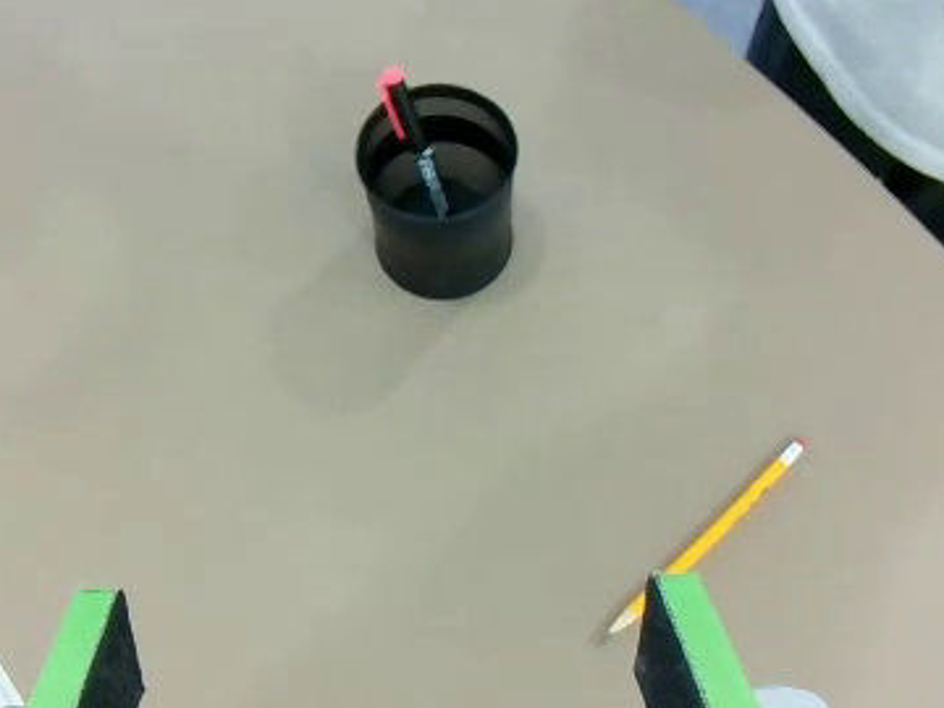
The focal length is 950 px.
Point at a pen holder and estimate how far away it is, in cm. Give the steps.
Location: (439, 258)
Endpoints: (437, 85), (437, 297)
Size in the image = 297 - 85 = 212 px
Real size ≈ 12.0 cm
Distance = focal length · real size / size in the image = 950 · 12.0 / 212 = 53.8 cm
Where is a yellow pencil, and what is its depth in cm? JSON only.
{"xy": [782, 462], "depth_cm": 48.8}
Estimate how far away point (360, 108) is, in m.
0.607
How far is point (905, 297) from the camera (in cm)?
52.0
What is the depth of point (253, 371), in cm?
54.7
